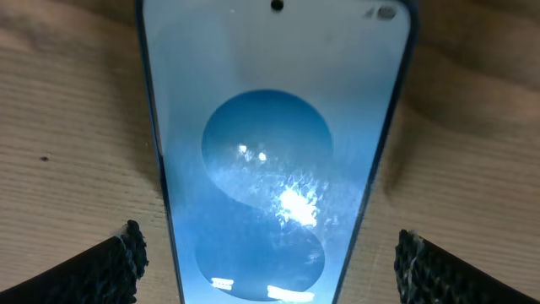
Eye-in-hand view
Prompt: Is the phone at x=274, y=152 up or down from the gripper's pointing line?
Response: up

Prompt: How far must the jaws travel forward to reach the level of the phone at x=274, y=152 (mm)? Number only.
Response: 11

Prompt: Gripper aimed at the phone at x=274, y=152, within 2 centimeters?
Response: Nope.

